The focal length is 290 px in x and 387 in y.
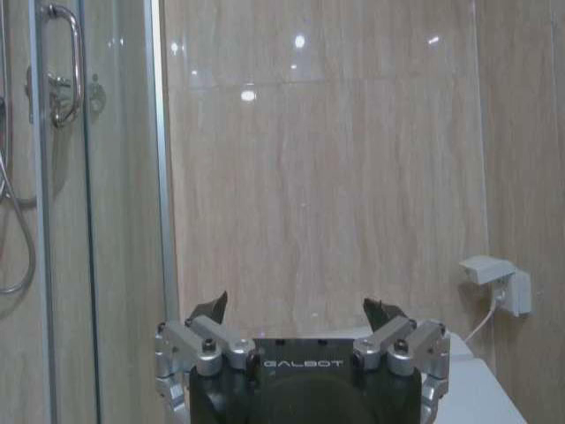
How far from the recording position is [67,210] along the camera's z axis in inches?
18.01

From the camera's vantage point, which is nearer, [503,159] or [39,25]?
[39,25]

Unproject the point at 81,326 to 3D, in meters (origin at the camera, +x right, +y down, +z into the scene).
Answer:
(-0.318, 0.132, 0.453)

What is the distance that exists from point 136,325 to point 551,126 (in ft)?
3.675

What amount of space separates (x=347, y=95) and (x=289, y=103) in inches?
7.80

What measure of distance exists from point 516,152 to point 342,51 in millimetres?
585

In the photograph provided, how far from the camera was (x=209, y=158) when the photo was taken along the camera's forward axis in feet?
2.999

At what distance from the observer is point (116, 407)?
1.859ft

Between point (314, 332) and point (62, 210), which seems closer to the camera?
point (62, 210)

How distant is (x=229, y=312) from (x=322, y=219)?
0.359 m

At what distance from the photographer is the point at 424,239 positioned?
930mm

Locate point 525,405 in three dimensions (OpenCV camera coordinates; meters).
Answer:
(0.732, 0.430, 0.851)

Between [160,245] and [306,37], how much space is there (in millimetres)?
680

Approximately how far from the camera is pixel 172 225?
2.900 ft

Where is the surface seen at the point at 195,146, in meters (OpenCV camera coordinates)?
(-0.278, -0.165, 0.914)

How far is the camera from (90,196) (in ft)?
1.627

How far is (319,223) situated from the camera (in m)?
0.918

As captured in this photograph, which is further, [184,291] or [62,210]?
[184,291]

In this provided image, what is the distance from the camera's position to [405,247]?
3.036 ft

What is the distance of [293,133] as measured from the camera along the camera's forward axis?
0.938 metres

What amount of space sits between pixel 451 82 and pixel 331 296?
27.14 inches
